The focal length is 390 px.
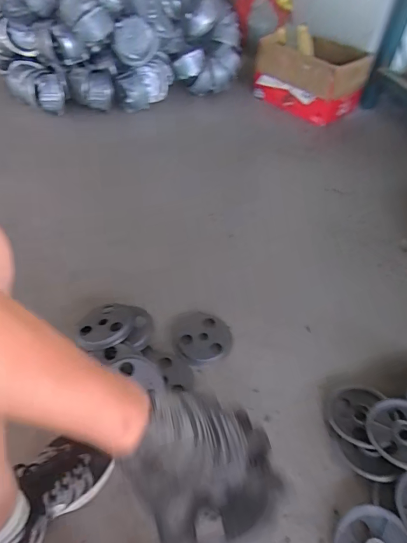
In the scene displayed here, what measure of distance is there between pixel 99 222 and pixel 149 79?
2.237 ft

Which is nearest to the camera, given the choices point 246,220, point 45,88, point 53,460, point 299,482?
point 53,460

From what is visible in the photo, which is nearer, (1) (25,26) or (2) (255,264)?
(2) (255,264)

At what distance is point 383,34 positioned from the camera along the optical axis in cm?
138.5

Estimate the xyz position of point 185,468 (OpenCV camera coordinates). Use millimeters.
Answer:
(-15, 163, 325)

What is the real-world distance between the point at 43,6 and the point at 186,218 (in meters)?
0.90

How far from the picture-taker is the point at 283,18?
180.2 centimetres

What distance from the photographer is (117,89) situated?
1.41 metres

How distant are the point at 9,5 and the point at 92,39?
337 mm

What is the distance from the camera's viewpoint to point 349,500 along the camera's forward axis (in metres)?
0.64

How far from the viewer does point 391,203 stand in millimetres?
1177

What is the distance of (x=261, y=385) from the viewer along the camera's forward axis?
2.537 feet

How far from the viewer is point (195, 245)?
115.0 cm

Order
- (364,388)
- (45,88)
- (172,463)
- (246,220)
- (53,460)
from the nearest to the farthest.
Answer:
(172,463)
(53,460)
(364,388)
(246,220)
(45,88)

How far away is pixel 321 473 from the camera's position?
0.67m

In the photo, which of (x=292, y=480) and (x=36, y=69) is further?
(x=36, y=69)

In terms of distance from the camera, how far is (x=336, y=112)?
4.763 feet

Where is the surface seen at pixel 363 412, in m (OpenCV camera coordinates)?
(0.288, 0.255, 0.709)

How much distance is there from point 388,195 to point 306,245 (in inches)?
12.02

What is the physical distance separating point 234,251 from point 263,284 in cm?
13.0

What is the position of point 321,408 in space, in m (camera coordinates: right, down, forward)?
(0.222, 0.258, 0.742)

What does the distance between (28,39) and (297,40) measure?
3.276ft

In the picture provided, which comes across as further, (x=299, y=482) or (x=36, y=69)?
(x=36, y=69)
